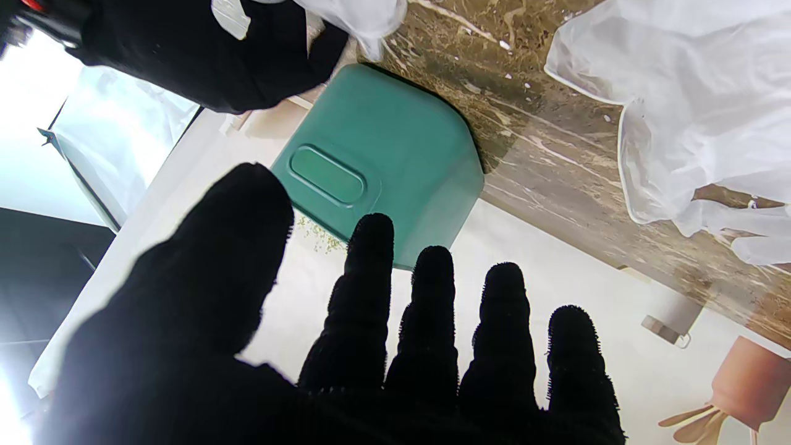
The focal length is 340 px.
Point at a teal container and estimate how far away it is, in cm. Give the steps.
Position in the image: (377, 156)
Edges: (339, 238), (435, 97)
Apparent span = √((435 - 339)² + (238 - 97)²) = 171 px
Actual span ≈ 14.3 cm
Distance = focal length × actual span / apparent span = 340 × 14.3 / 171 = 28.4 cm
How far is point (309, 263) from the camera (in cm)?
77.4
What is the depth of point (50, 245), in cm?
242.9
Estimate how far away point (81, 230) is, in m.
2.62
